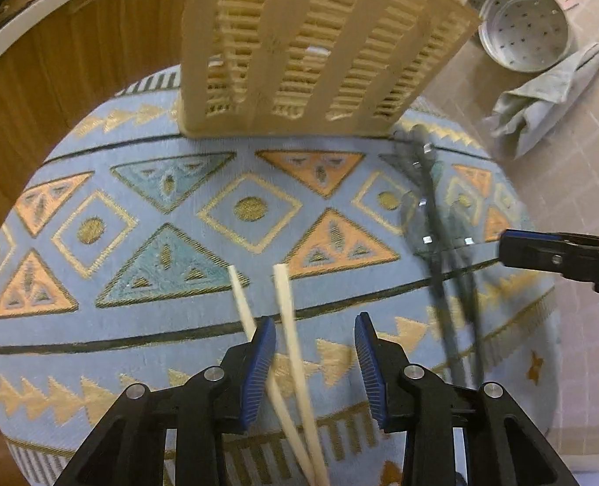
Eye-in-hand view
The range from the camera to the basket located at x=313, y=46 is 123 millimetres.
The distance from the camera to the patterned mat located at x=151, y=352 comes out to 114 millimetres.
From the lens, the chopsticks located at x=289, y=317 are about 140 millimetres away.
The depth of the surface at x=450, y=449 is 42 millimetres.
Of the surface at x=463, y=418 and the surface at x=221, y=231, the one in front from the camera's view is the surface at x=463, y=418.
Taking depth into account, the patterned mat located at x=151, y=352 and the surface at x=450, y=449 are 133 millimetres apart.
The distance between the lens and the surface at x=418, y=142 is 235 millimetres.
From the viewpoint of this photo, the surface at x=306, y=279 is 153 millimetres away.
